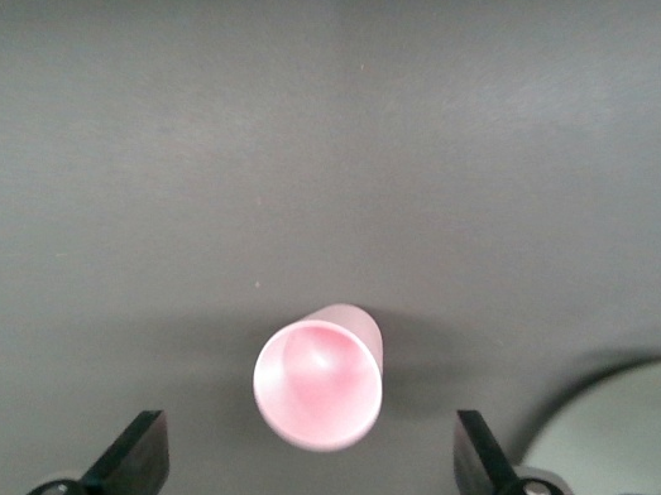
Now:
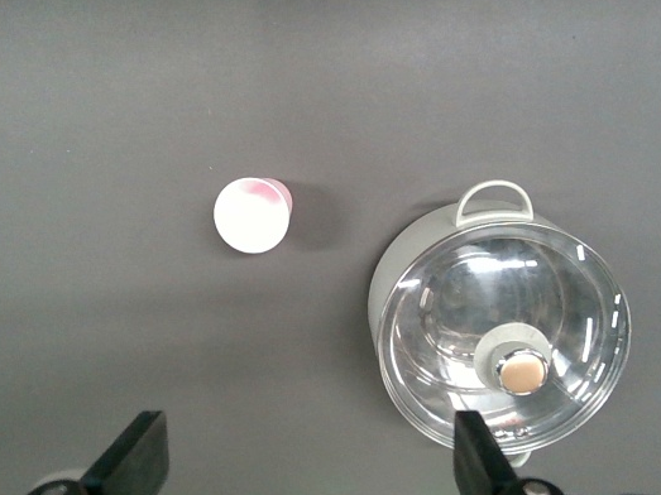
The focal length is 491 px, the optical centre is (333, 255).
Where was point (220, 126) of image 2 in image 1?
[275, 222]
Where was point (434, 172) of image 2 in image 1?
[622, 300]
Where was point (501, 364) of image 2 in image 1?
out of view
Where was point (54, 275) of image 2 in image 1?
[37, 425]
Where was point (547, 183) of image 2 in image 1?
out of view
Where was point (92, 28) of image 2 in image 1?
[101, 83]
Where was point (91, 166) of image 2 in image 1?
[91, 275]
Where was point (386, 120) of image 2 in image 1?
[541, 215]
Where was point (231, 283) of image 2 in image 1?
[284, 457]
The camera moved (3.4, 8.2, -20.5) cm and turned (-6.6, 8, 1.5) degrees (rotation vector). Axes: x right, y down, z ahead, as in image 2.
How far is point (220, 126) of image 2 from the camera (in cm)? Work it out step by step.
In image 1: (275, 222)
Lens distortion: small
With the camera's turn undone = (275, 222) rotated by (6.6, -8, -1.5) degrees = (201, 165)
Shift in y = 165 − 126 = 39 px
Pixels from centre = 165 − 255 = -90 px
Depth = (focal length × move down − pixels from centre × move ahead) / shift = (491 × 8.2 − (-90) × (-20.5)) / 39 = (4026.2 − 1845) / 39 = 2181.2 / 39 = 55.9 cm
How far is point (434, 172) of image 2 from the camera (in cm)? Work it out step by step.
In image 1: (622, 300)
Lens distortion: small
With the camera's turn undone = (622, 300) rotated by (6.6, -8, -1.5) degrees = (536, 236)
Shift in x = 536 − 434 = 102 px
Pixels from centre = 536 − 333 = 203 px
Depth = (focal length × move right − pixels from centre × move ahead) / shift = (491 × 3.4 − 203 × (-20.5)) / 102 = (1669.4 − (-4161.5)) / 102 = 5830.9 / 102 = 57.2 cm
